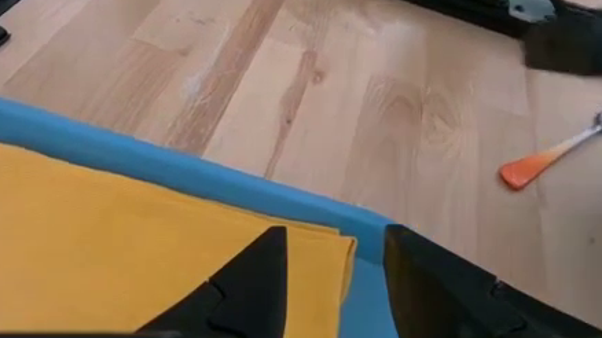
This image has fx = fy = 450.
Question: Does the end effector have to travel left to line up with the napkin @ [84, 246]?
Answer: yes

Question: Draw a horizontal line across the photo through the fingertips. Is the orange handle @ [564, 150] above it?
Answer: yes

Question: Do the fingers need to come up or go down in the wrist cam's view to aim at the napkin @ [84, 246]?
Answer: down

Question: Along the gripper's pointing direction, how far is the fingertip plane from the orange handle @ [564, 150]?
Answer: about 23.8cm

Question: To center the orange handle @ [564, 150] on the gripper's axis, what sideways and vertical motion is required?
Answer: right: 20.6cm / down: 5.7cm

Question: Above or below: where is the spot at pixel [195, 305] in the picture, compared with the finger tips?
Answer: below

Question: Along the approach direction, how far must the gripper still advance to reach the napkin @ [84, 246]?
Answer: about 9.8cm

